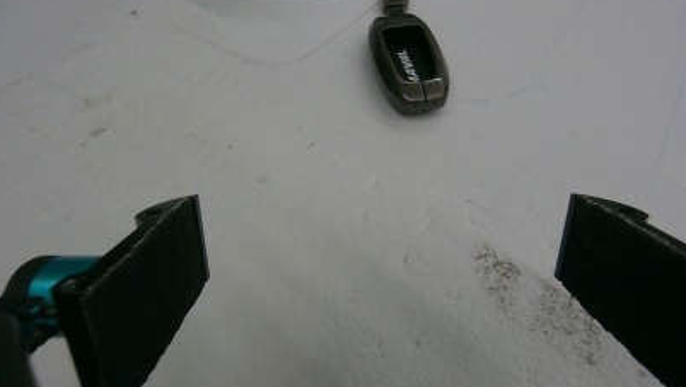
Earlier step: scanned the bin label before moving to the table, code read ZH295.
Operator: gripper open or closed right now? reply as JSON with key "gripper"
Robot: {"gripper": "open"}
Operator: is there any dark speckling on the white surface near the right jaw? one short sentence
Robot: Yes, there is a patch of dark specks on the surface just left of the right jaw.
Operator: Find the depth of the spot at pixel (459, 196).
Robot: approx. 17.3 centimetres
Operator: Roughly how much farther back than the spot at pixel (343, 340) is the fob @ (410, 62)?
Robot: approx. 7.4 centimetres
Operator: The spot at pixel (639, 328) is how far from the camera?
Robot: approx. 7.4 centimetres
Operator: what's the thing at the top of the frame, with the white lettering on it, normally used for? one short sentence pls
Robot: It looks like a key fob, which is normally used for locking and unlocking a car or holding keys.
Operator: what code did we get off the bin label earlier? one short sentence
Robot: The bin label code was ZH295.
